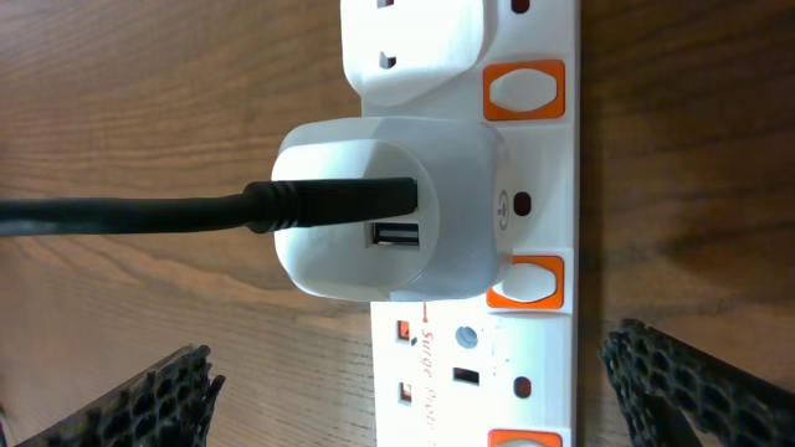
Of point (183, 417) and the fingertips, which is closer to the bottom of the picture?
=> Point (183, 417) is nearer the bottom of the picture than the fingertips.
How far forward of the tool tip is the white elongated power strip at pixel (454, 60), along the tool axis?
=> It's 5.1 centimeters.
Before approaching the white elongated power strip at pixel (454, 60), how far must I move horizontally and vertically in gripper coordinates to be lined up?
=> It's 1.7 centimeters to the right and 6.5 centimeters up.
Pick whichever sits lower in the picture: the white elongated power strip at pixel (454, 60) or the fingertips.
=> The fingertips are lower in the picture.
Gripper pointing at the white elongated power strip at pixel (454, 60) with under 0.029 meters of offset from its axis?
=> nope
